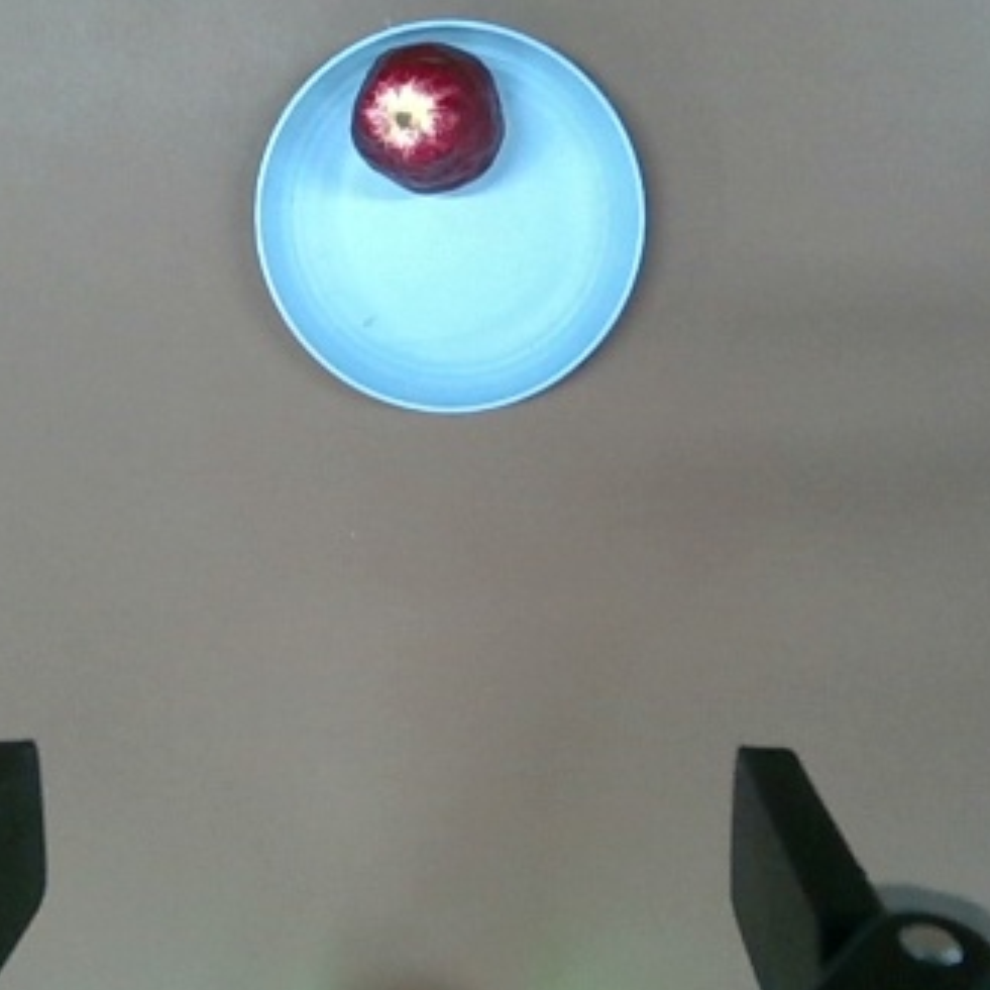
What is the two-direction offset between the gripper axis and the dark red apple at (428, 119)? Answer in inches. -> 0.2 left; 5.7 up
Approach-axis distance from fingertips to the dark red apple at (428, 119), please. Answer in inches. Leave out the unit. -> 14.9
